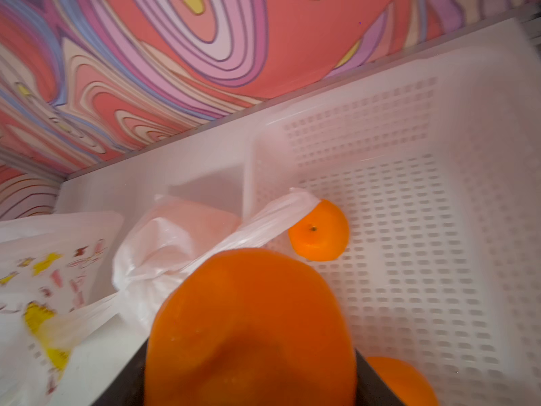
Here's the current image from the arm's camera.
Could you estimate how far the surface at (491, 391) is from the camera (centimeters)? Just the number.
23.7
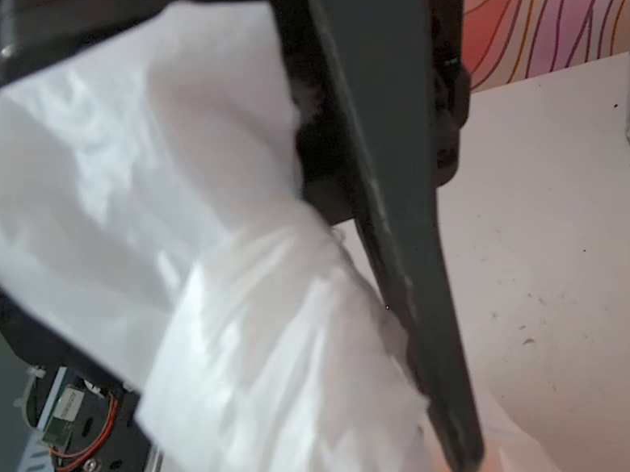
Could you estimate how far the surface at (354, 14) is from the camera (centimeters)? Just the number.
9.4
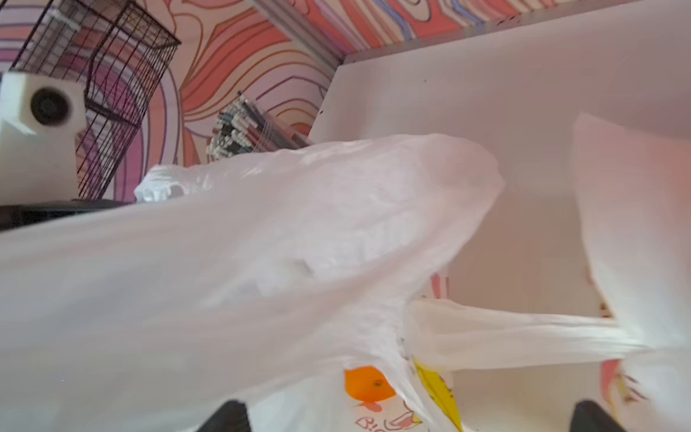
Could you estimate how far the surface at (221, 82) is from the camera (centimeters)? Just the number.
73.4
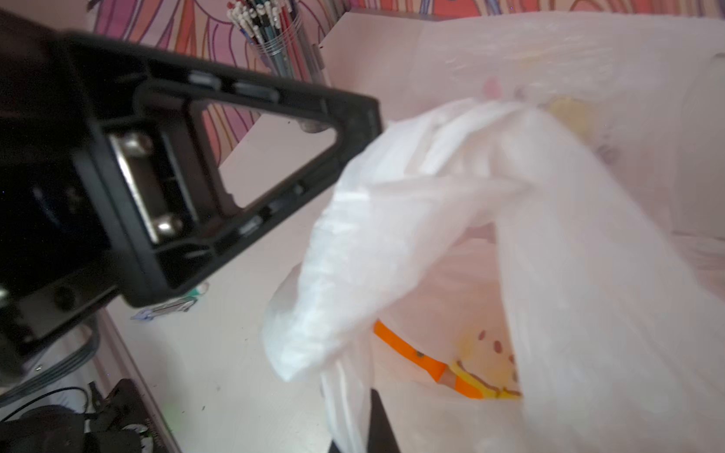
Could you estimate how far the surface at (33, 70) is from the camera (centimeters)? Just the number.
6.5
